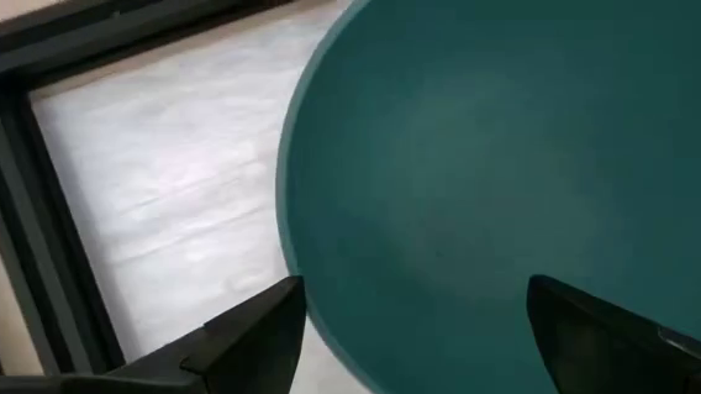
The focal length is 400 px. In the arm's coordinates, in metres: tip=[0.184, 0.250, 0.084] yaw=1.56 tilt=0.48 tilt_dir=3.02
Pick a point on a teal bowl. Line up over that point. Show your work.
Teal bowl: pixel (528, 136)
Where the gripper would land: (396, 288)
Gap right in the image ~ 0.059 m
Gap up in the image ~ 0.066 m
Image right, in the arm's axes = (cos(yaw), sin(yaw)) = (cos(1.56), sin(1.56)) = (0.011, 1.000)
Image up, in the arm's axes = (-sin(yaw), cos(yaw)) = (-1.000, 0.011)
Move = gap right * image right + gap up * image up = 0.059 * (0.011, 1.000) + 0.066 * (-1.000, 0.011) = (-0.065, 0.060) m
Goal = tip + move = (0.184, 0.250) + (-0.065, 0.060) = (0.119, 0.310) m
Length of the move = sqrt((-0.065)**2 + 0.060**2) = 0.088 m
Lined up to begin with (within 0.02 m)? 0.088 >= 0.02, so no
